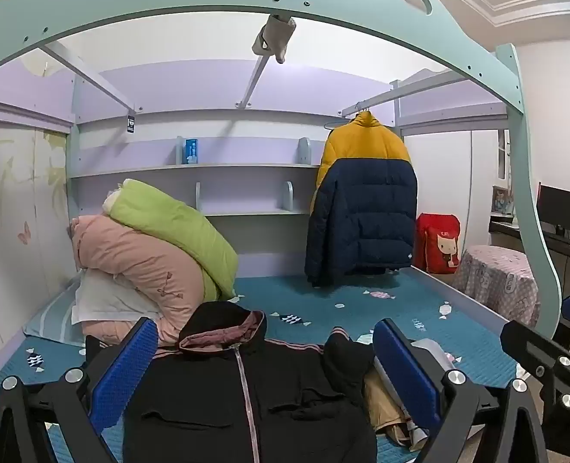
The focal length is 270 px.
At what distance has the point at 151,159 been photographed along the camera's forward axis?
1223 millimetres

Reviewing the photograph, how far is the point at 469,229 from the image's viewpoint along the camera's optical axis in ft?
6.199

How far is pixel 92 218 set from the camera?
0.778m

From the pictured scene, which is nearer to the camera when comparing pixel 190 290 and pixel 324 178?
pixel 190 290

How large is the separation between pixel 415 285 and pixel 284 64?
4.780ft

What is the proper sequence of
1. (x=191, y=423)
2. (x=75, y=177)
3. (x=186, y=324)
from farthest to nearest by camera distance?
(x=75, y=177) > (x=186, y=324) > (x=191, y=423)

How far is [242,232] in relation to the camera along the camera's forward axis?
57.02 inches

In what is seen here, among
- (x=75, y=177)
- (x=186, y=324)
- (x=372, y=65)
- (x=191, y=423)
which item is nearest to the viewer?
(x=191, y=423)

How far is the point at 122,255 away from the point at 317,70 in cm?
138.3

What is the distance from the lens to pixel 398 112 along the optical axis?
146.6 centimetres

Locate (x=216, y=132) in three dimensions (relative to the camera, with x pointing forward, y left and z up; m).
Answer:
(1.298, 0.352, 0.529)

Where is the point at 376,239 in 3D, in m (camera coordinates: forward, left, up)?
(1.246, -0.452, -0.037)

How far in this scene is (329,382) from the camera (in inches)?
25.18

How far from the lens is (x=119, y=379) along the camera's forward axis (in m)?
0.068

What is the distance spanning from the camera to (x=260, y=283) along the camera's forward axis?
4.652ft

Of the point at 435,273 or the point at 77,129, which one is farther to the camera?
the point at 435,273

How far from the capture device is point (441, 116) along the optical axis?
1.097 m

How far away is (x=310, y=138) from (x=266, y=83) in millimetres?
400

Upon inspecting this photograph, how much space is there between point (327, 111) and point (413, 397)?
152.3cm

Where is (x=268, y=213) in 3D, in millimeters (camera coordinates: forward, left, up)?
(1316, 82, 89)

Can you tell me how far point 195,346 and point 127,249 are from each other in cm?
39.3

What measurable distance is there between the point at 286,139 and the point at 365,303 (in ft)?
3.108

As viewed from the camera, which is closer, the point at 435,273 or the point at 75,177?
the point at 75,177
